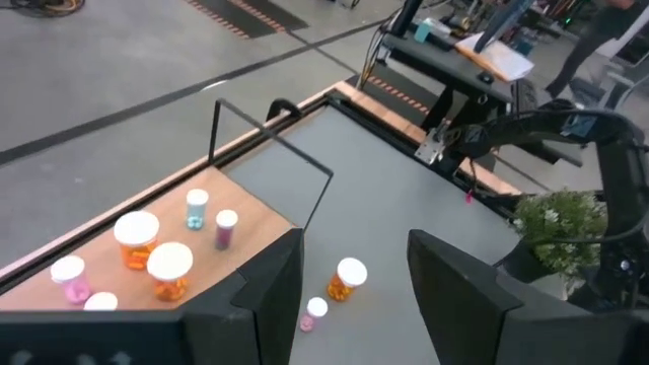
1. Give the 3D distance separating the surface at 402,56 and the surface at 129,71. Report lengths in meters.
1.642
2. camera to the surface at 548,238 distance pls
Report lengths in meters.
0.580
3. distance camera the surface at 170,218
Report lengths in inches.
17.6
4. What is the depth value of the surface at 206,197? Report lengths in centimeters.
42.4
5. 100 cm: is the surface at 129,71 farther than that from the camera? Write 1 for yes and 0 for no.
1
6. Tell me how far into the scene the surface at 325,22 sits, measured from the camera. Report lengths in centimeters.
295.3
